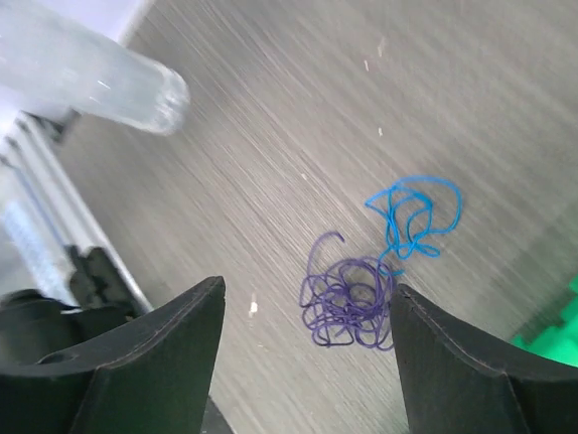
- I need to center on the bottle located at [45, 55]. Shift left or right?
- left
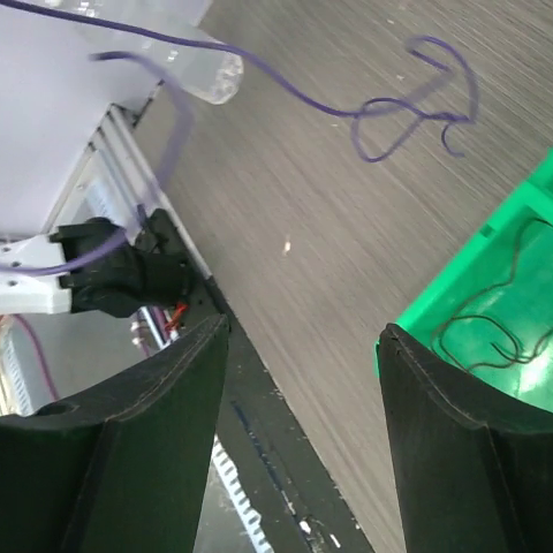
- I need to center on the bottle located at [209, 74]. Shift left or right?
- left
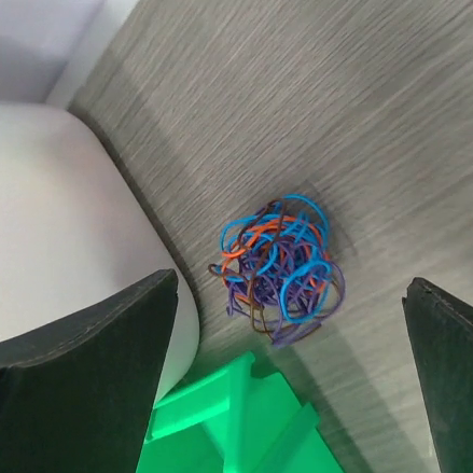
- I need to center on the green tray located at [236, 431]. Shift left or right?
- left
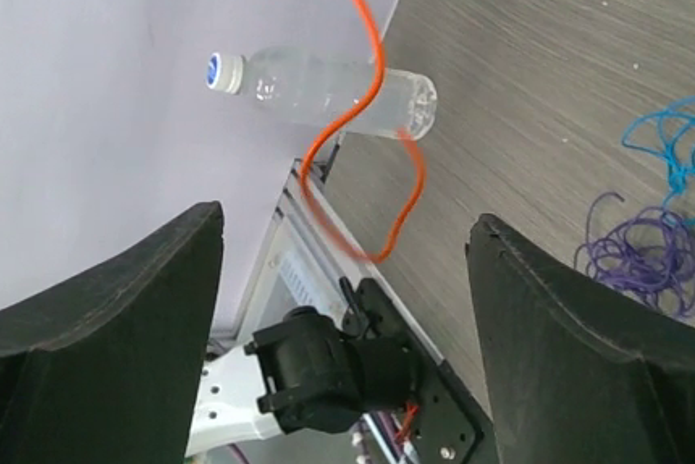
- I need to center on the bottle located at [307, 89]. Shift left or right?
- left
